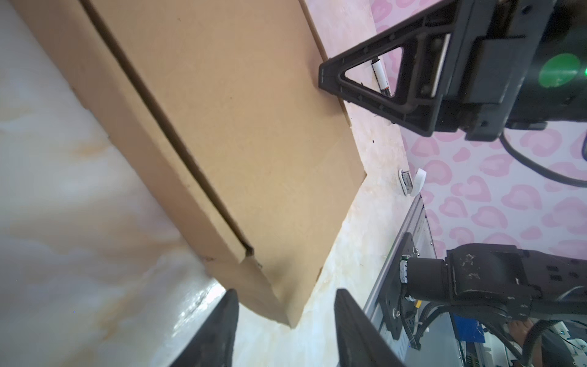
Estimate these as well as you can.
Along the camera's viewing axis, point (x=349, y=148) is 7.0 in out.
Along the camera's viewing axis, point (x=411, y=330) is 12.5 in out.
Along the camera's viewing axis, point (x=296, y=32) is 5.7 in out.
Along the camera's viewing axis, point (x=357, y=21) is 16.5 in out.
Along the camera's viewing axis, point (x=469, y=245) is 11.7 in out.
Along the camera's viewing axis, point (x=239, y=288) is 4.7 in out.
